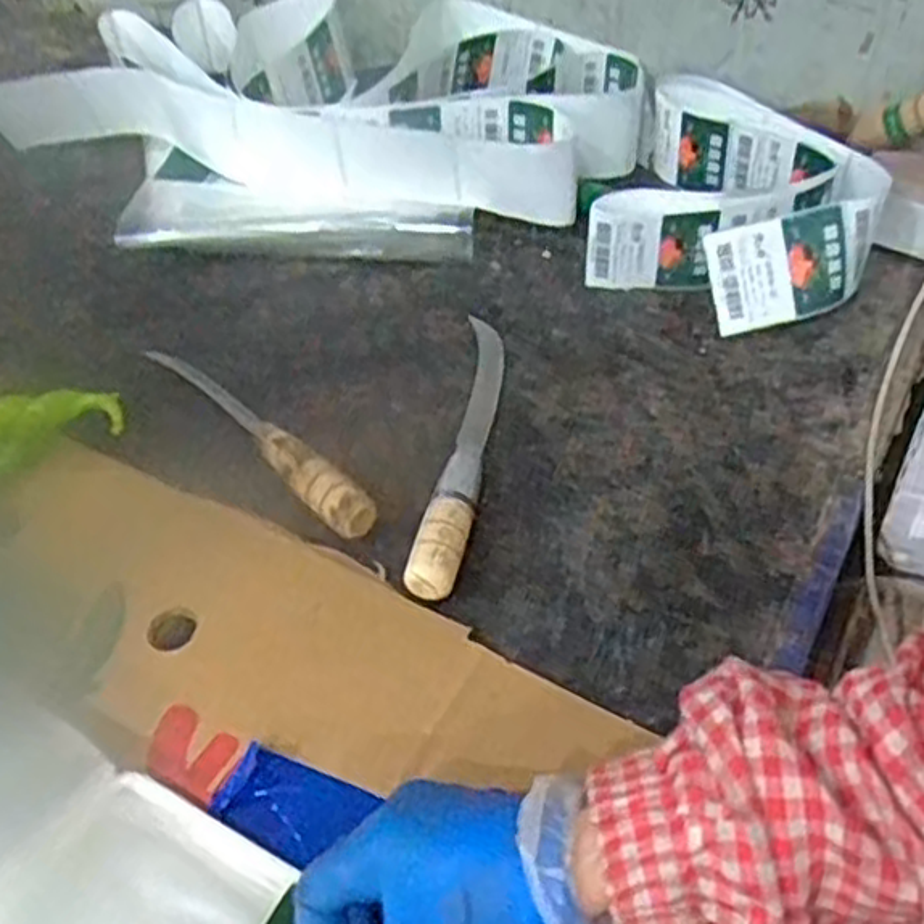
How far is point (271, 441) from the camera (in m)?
0.54
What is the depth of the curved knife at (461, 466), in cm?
53.2
